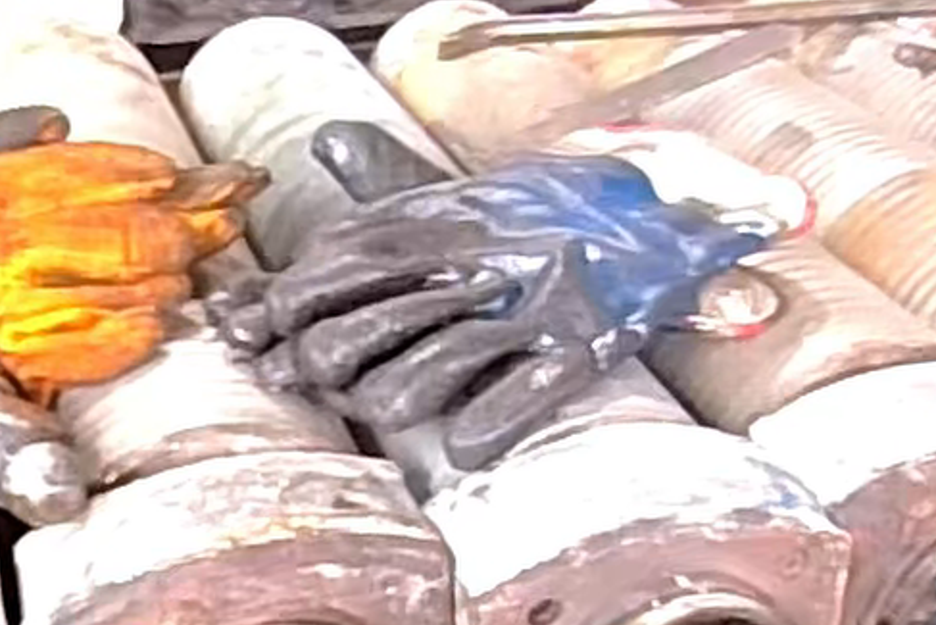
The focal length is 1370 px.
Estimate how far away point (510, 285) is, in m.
0.62
